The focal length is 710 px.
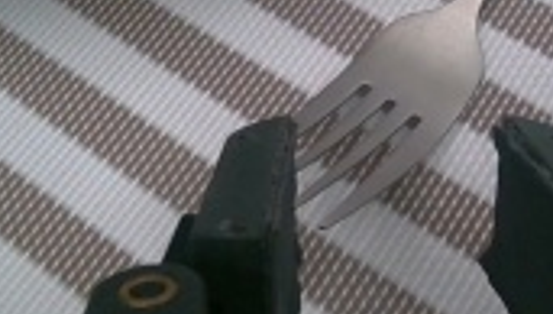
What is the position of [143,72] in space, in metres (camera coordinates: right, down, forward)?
(-0.027, -0.018, 0.149)

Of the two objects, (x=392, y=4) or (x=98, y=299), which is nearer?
(x=98, y=299)

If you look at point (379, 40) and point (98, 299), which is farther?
point (379, 40)

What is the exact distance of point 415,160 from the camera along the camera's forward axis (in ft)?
0.440

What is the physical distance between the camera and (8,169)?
14.4 cm

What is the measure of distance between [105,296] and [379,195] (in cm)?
7.4

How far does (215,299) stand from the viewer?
7.4 cm

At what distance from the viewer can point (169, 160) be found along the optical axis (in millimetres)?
142

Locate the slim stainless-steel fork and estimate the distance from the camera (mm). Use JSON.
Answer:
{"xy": [425, 79], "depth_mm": 139}

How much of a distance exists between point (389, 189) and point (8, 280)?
0.074 m

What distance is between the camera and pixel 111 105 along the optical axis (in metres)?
0.147

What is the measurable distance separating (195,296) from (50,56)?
9.9cm

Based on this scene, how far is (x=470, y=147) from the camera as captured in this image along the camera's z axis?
13.6cm

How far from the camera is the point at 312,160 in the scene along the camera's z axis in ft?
0.450

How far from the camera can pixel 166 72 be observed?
0.149 m

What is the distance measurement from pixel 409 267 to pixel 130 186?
56 millimetres

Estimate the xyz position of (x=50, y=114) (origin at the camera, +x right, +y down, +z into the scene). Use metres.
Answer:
(-0.046, -0.009, 0.148)
